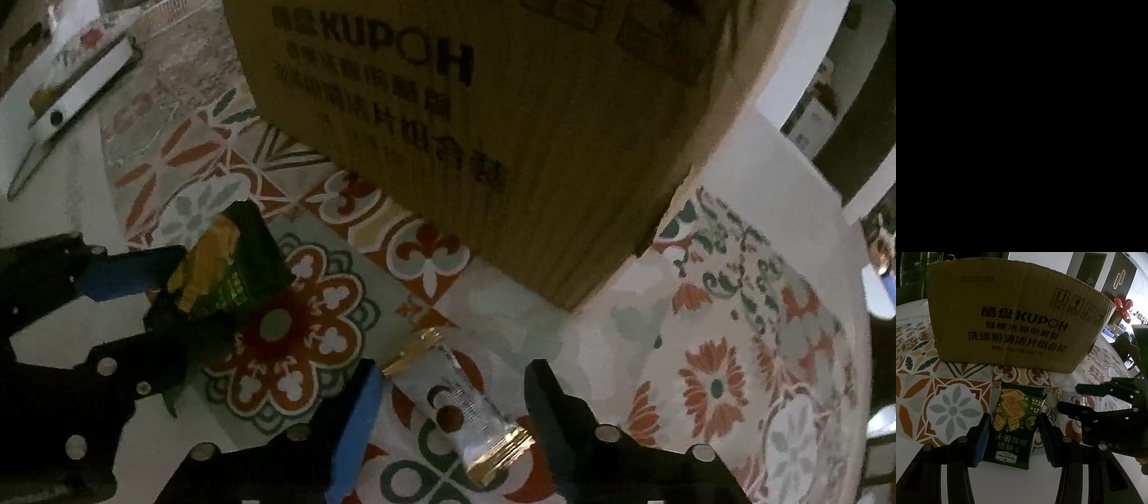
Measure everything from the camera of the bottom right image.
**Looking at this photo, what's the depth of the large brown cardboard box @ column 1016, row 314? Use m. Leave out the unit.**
0.123

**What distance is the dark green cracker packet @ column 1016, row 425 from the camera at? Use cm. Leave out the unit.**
10.9

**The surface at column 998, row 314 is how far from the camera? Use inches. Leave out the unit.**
4.7

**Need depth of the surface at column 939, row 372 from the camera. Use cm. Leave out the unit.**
15.7

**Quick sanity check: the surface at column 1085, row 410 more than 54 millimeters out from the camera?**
Yes.

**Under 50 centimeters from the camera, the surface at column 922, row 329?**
Yes.

